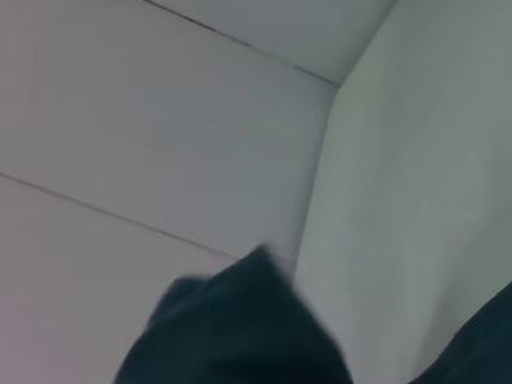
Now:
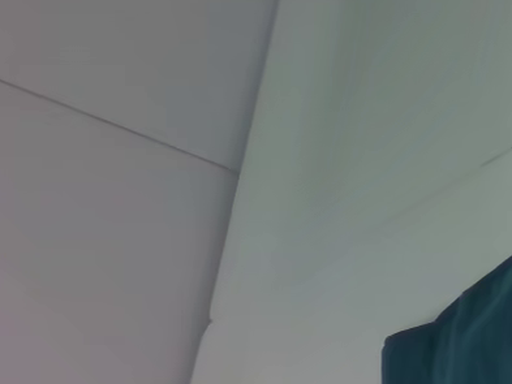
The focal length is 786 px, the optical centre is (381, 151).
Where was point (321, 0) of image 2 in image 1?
[364, 111]
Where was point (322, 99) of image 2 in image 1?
[363, 197]
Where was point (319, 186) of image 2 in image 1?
[360, 277]
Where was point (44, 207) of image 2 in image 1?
[105, 315]
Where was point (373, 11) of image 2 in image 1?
[406, 110]
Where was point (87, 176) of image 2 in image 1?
[146, 285]
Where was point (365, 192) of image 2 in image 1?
[399, 272]
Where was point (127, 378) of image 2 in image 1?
out of view
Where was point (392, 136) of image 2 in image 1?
[422, 216]
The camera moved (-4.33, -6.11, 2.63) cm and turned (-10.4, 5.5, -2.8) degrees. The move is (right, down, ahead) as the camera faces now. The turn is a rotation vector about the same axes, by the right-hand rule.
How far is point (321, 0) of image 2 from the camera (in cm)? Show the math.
Match in image 1: (364, 111)
Lens distortion: small
Without the rotation = (364, 111) rotated by (10.4, -5.5, 2.8) degrees = (292, -39)
Shift in y = -39 - 0 = -39 px
Pixels from centre = -39 - 151 = -190 px
Depth = (focal length * move down - pixels from centre * move ahead) / shift = (786 * (-6.11) - (-190) * 2.63) / (-39) = (-4802.46 - (-499.7)) / (-39) = -4302.76 / (-39) = 110.3 cm
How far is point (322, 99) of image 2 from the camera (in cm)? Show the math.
Match in image 1: (363, 197)
Lens distortion: small
Without the rotation = (363, 197) rotated by (10.4, -5.5, 2.8) degrees = (288, 51)
Shift in y = 51 - 99 = -48 px
Pixels from centre = 51 - 151 = -100 px
Depth = (focal length * move down - pixels from centre * move ahead) / shift = (786 * (-6.11) - (-100) * 2.63) / (-48) = (-4802.46 - (-263)) / (-48) = -4539.46 / (-48) = 94.6 cm
